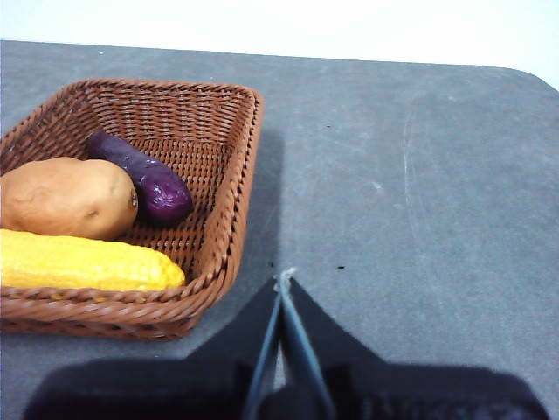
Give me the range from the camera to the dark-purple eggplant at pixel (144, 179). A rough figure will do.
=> 28 cm
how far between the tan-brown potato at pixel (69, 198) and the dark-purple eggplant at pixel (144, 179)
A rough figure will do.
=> 5 cm
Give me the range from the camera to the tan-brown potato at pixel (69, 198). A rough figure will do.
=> 24 cm
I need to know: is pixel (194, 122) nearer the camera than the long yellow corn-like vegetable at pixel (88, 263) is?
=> no
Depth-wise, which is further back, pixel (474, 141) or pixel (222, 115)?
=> pixel (474, 141)
